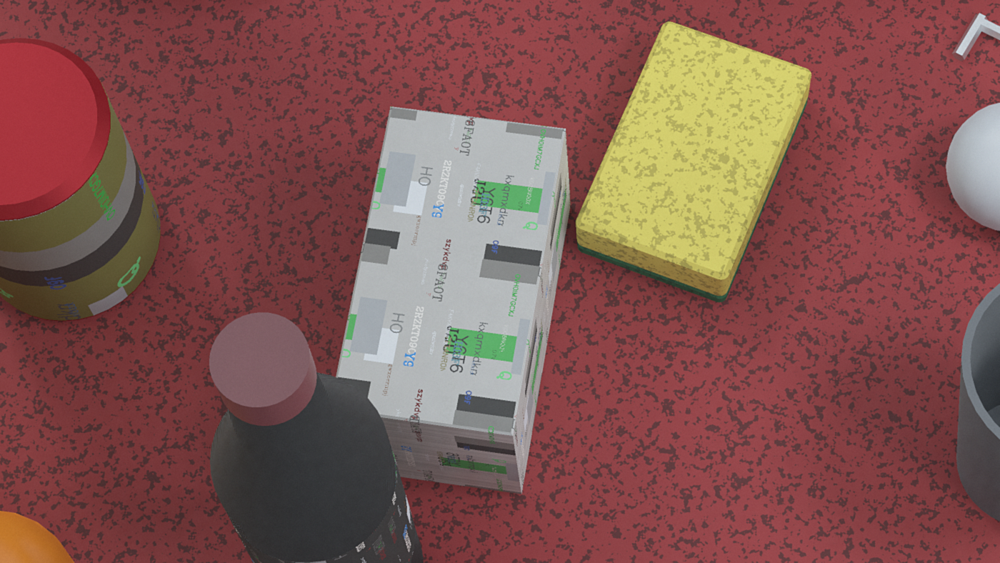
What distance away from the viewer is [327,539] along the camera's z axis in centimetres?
79.7

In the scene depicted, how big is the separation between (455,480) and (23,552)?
0.167 metres

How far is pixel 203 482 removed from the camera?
0.950 meters

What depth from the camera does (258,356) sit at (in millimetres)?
721

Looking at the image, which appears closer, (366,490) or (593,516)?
(366,490)

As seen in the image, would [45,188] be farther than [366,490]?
Yes

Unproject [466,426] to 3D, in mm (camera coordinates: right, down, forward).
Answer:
(-12, 52, 876)

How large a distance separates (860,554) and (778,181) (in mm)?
158

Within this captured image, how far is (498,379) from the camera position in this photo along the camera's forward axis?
882mm

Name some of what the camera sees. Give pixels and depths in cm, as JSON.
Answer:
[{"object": "sponge", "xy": [693, 161], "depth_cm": 96.1}]

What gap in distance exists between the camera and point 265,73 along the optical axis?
101.6 cm

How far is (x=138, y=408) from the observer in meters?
0.963

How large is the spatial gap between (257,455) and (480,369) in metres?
0.143

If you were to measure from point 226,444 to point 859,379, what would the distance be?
28.5 centimetres

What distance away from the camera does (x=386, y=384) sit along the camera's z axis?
884 millimetres

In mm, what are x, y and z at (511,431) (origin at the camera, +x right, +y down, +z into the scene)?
(4, 54, 874)

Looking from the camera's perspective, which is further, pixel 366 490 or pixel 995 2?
pixel 995 2

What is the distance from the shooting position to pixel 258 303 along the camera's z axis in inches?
38.48
